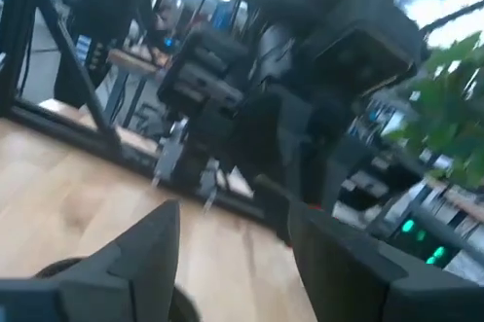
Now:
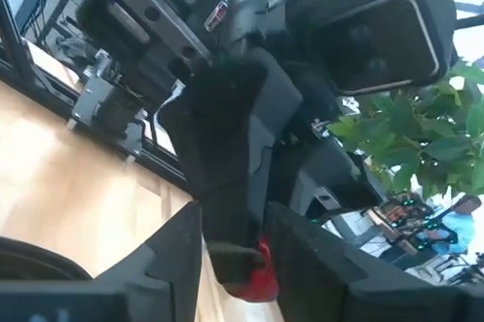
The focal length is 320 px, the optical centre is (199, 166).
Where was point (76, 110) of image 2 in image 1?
[157, 169]
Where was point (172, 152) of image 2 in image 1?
[245, 192]
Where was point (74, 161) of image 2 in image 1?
hidden
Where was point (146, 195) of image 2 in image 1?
[227, 233]
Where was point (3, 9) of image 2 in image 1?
[96, 105]
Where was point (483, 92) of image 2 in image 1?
out of view
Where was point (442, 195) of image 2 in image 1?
out of view
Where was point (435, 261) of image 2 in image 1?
out of view
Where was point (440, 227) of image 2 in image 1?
out of view
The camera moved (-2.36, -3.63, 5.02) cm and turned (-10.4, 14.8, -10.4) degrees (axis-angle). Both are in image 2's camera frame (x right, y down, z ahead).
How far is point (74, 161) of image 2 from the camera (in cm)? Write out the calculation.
Match in image 1: hidden, so can't triangulate
Estimated depth ≈ 43.6 cm
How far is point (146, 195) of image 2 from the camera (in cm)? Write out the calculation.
Match in image 1: (227, 233)
Lens distortion: small
Without the rotation = (227, 233) rotated by (10.4, -14.8, 10.4) degrees = (137, 171)
Parallax in y = 171 − 195 = -24 px
Pixels from centre = 171 − 166 = 5 px
Depth = (focal length × move down − pixels from centre × move ahead) ÷ parallax = (320 × (-3.63) − 5 × 5.02) ÷ (-24) = (-1161.6 − 25.1) ÷ (-24) = -1186.7 ÷ (-24) = 49.4 cm
